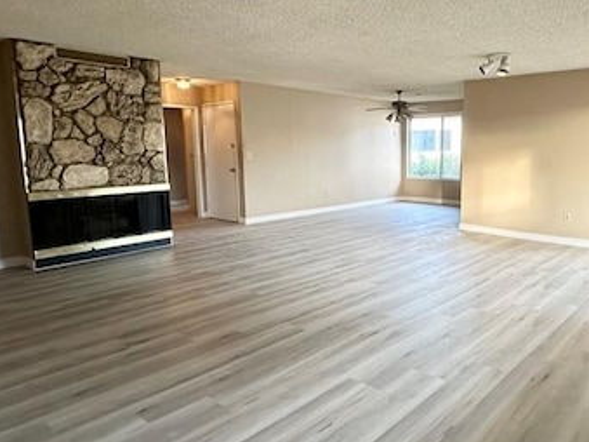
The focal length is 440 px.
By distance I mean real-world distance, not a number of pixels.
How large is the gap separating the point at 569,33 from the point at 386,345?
3.45 metres

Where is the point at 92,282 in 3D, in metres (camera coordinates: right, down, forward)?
(-1.98, 0.62, 5.02)

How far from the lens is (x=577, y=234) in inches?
223

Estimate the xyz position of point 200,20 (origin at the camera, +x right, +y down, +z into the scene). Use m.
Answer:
(-0.77, -1.77, 4.06)

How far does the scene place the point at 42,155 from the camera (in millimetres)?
5612

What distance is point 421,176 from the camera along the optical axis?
33.9 ft

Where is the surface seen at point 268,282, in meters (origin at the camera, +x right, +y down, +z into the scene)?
(-0.21, 0.62, 4.63)

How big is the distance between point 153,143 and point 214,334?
12.5 ft

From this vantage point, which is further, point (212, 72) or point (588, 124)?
point (212, 72)

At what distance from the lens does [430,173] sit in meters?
10.2

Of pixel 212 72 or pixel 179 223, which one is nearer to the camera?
pixel 212 72

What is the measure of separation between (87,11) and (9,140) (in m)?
2.41

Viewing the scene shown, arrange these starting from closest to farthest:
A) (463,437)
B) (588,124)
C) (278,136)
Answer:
(463,437), (588,124), (278,136)

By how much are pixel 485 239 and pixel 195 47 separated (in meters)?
4.63

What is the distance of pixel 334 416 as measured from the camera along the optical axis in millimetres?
2264

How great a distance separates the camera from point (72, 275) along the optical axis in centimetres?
533

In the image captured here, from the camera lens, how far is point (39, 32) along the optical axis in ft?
16.1

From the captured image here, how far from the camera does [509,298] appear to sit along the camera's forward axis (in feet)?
12.3

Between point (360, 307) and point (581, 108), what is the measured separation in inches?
172

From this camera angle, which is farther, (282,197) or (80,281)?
(282,197)

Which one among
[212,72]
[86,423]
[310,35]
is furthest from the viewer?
[212,72]

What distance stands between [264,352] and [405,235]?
13.5 feet

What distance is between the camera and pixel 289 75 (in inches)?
275
